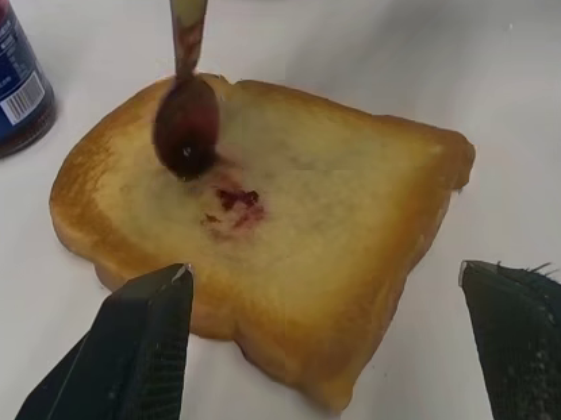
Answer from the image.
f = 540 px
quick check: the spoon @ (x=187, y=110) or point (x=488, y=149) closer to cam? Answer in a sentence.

It looks like the spoon @ (x=187, y=110) is nearer.

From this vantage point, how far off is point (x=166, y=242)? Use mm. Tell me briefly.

Roughly 173 mm.

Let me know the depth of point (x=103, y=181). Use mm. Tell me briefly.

192 mm, roughly.

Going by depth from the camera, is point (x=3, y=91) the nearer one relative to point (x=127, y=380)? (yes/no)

No

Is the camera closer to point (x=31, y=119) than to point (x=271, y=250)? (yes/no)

No

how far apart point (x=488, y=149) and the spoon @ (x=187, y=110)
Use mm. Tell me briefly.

Around 124 mm, point to point.

